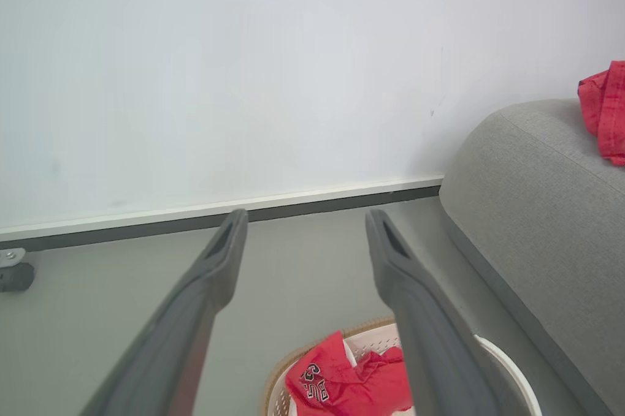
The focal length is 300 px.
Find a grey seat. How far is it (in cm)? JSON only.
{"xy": [575, 230], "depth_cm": 39.4}
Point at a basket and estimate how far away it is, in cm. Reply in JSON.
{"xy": [373, 337], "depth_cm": 41.5}
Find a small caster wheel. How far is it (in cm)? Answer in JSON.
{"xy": [13, 279], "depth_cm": 51.6}
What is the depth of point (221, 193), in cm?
65.6
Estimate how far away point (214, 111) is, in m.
0.54
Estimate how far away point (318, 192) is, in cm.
71.7
